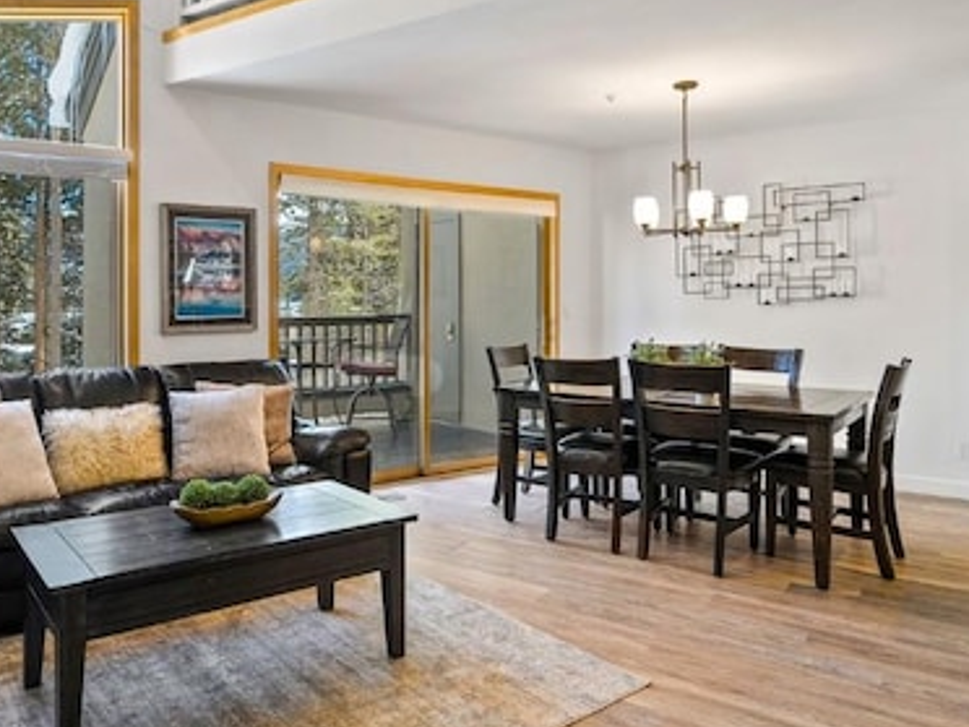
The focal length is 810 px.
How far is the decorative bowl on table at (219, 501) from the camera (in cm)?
268.0
